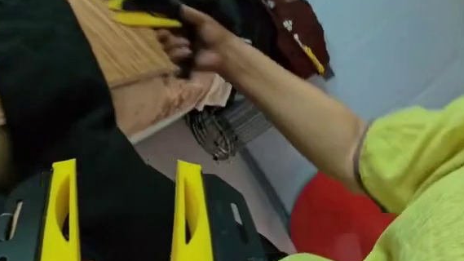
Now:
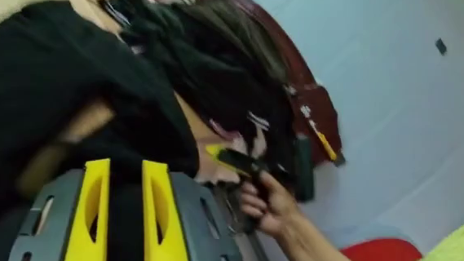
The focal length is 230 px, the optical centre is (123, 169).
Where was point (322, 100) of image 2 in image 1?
[305, 13]
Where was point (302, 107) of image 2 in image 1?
[285, 21]
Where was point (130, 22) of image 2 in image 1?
out of view
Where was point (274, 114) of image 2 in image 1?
[256, 32]
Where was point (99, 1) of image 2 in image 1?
out of view
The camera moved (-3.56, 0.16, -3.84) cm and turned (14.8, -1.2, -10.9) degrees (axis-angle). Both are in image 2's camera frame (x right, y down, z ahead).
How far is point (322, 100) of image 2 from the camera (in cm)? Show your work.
Same point in image 1: (305, 13)
Lens distortion: too large to triangulate
Depth by eye: about 118.9 cm
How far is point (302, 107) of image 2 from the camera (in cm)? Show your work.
Same point in image 1: (285, 21)
Lens distortion: too large to triangulate
Depth by eye: about 124.1 cm
